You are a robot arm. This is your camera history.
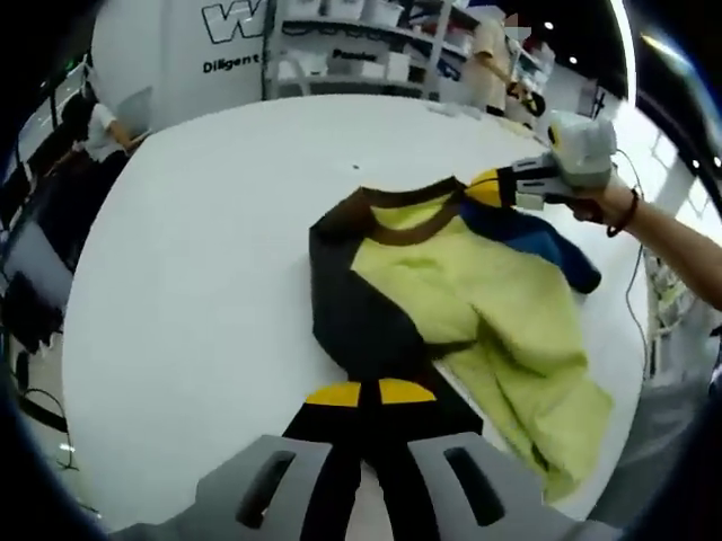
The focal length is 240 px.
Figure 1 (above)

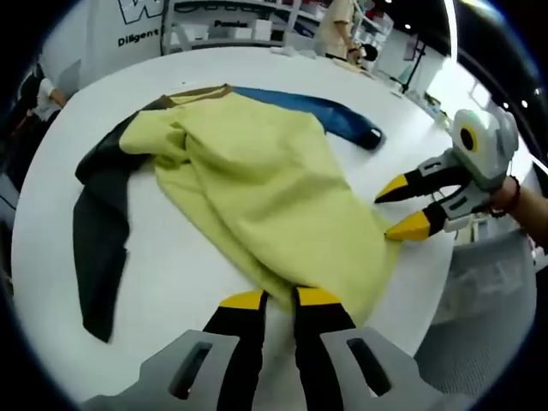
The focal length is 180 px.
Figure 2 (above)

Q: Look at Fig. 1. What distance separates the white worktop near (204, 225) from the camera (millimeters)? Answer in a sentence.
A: The depth is 225 mm.
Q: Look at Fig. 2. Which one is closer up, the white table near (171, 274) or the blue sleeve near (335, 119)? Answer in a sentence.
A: That would be the white table.
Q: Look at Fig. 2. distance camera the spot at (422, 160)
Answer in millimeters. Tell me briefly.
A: About 332 mm from the camera.
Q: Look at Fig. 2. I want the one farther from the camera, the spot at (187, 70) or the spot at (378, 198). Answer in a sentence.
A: I think the spot at (187, 70).
